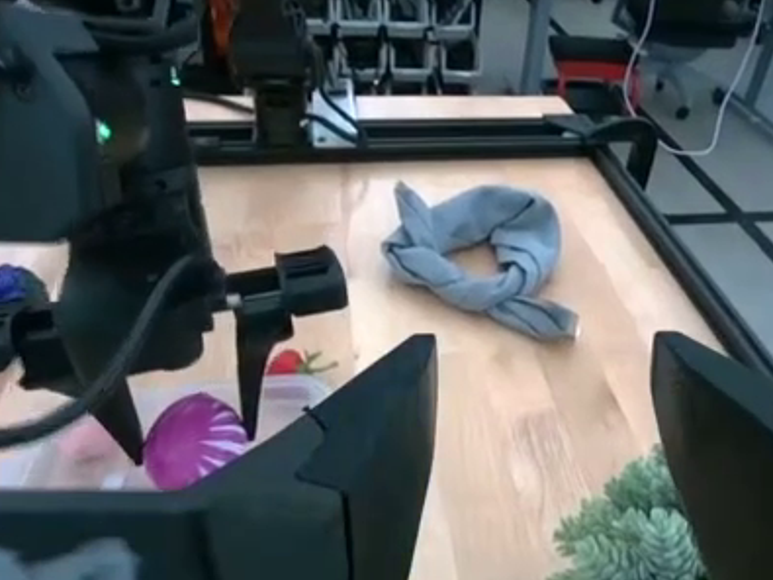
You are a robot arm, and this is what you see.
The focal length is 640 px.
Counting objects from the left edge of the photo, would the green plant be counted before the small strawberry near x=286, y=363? No
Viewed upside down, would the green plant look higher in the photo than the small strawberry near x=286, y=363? Yes
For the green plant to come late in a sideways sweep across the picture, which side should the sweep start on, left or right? Left
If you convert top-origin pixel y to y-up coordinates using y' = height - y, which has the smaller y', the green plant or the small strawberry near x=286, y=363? The green plant
